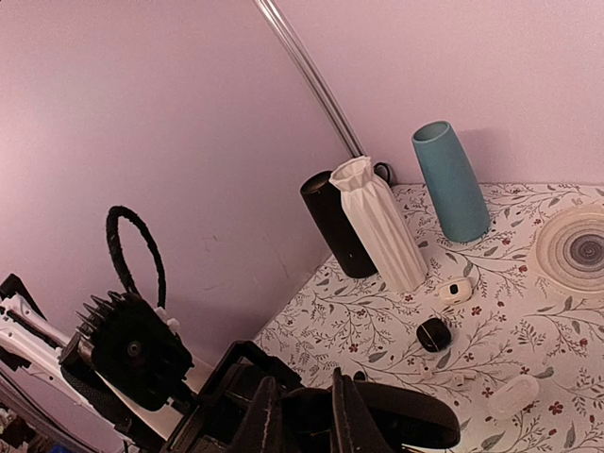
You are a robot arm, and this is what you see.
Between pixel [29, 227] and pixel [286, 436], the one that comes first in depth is pixel [286, 436].
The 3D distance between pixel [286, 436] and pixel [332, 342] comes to 20 inches.
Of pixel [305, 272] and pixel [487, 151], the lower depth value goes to pixel [487, 151].
